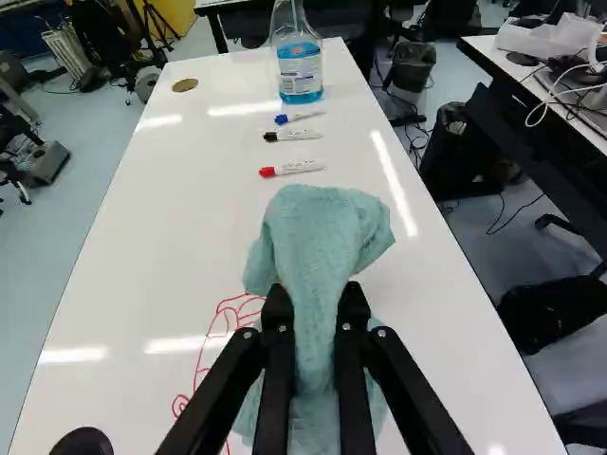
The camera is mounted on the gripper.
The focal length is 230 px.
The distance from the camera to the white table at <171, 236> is 37.4 centimetres.
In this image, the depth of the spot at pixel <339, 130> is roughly 49.7 centimetres.
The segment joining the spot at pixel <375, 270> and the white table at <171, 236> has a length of 33.1 centimetres.
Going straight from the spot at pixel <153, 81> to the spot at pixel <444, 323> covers 288.5 centimetres.
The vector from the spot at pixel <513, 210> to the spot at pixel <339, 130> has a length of 135.2 centimetres.
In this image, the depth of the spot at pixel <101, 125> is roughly 203.7 centimetres.
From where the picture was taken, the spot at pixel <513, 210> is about 128.5 centimetres away.
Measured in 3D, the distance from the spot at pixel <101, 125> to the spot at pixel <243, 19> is 173.8 centimetres.
